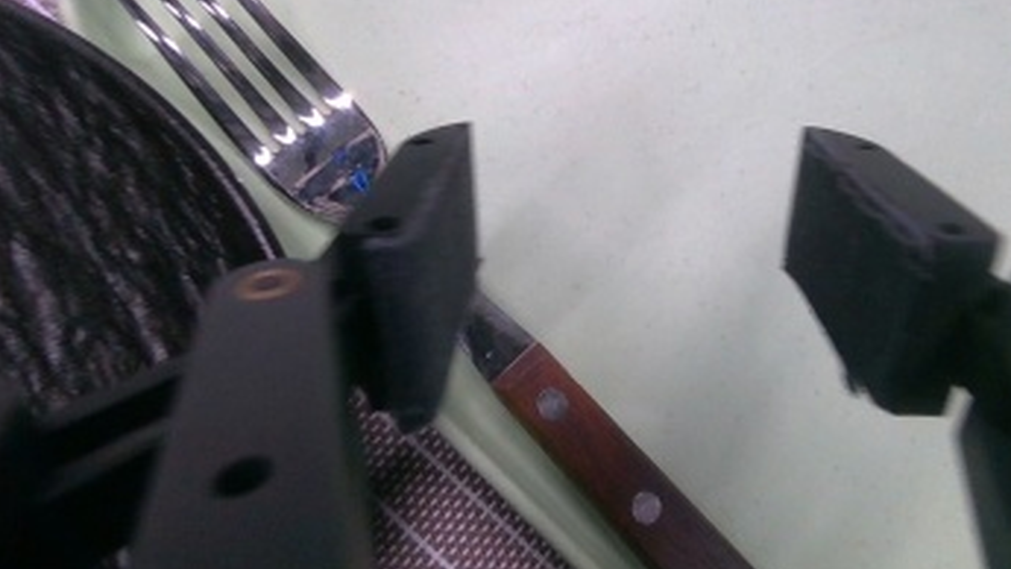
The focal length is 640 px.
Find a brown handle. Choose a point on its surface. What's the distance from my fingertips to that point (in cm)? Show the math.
Where the fingertips would meet: at (620, 207), depth ~ 10.8 cm
Brown handle: at (690, 555), depth ~ 12.3 cm
Ahead = object depth - fingertip depth = 12.3 - 10.8 = 1.5 cm
Right of the fingertips ~ 1.4 cm
Down from the fingertips ~ 6.7 cm
Total distance = sqrt(ahead**2 + right**2 + down**2) = sqrt(1.5**2 + 1.4**2 + 6.7**2) = 7.0 cm
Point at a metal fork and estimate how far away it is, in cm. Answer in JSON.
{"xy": [317, 156], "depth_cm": 13.5}
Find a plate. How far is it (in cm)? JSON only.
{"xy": [646, 24], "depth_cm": 15.4}
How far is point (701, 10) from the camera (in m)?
0.157
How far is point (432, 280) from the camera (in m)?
0.083
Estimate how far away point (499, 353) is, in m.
0.132
